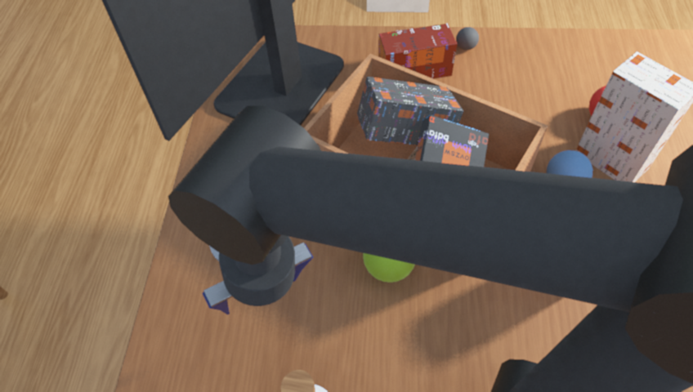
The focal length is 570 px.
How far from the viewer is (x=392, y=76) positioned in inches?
36.23

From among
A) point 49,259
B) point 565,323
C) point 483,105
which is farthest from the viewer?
point 49,259

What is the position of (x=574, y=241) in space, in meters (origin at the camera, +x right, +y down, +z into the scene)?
(0.118, 0.023, 0.295)

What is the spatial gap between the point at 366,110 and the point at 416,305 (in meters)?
0.29

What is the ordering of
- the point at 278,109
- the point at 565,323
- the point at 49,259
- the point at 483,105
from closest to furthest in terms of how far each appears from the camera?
the point at 565,323
the point at 483,105
the point at 278,109
the point at 49,259

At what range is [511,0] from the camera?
7.848 ft

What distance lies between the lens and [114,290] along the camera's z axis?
1687 mm

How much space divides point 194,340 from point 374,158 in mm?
500

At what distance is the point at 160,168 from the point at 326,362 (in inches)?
53.81

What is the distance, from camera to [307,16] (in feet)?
7.79

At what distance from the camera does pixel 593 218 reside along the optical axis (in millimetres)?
293

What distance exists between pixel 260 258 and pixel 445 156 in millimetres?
398

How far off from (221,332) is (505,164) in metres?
0.51

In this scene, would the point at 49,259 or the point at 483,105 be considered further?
the point at 49,259

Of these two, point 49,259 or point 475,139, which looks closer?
point 475,139

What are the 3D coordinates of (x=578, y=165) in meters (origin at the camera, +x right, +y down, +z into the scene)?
(0.346, -0.046, 0.849)

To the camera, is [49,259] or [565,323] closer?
[565,323]

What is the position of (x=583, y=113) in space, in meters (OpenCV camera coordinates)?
(0.413, -0.143, 0.992)

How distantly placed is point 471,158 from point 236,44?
393 mm

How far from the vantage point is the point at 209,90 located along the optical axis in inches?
33.52

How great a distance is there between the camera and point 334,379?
0.74 metres

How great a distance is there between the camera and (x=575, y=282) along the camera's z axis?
30.2 centimetres

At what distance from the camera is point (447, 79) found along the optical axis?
105.1 cm
